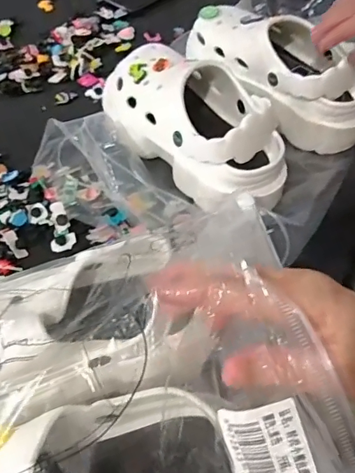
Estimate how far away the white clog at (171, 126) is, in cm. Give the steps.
Edge pixels: (118, 63), (281, 196)
Physical size ≈ 23.0 cm
Size in the image = √((281 - 118)² + (196 - 63)²) = 210 px
Focal length ≈ 460 px
Depth = focal length × physical size / size in the image = 460 × 23.0 / 210 = 50.4 cm
